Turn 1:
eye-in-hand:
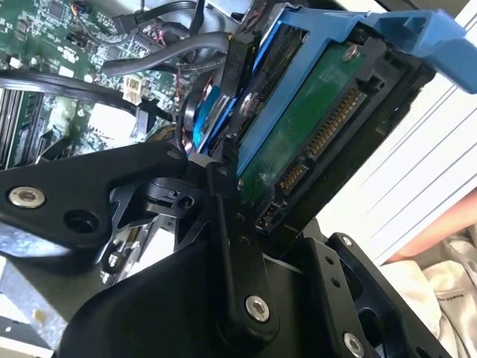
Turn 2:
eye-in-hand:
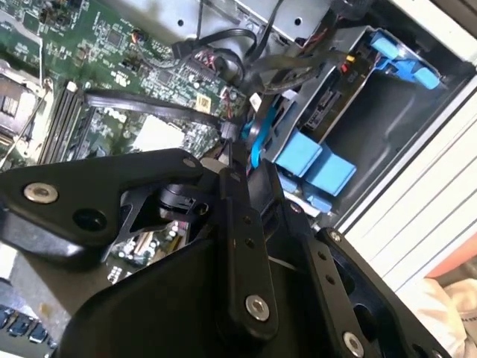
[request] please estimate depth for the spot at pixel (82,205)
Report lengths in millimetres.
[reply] 69 mm
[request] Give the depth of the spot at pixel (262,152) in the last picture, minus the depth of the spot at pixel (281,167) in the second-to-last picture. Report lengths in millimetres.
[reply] 128 mm
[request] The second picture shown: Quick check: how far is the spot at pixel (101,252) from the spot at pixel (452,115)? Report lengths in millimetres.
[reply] 205 mm
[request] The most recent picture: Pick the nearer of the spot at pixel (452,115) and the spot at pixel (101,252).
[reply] The spot at pixel (101,252)
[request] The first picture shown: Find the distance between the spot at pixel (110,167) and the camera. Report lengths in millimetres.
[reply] 84 mm
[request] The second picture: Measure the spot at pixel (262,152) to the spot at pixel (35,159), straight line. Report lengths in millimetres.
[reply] 275 mm
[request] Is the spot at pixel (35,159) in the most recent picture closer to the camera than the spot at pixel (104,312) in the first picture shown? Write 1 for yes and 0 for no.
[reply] 0
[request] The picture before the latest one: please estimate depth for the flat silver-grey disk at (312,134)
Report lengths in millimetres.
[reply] 98 mm
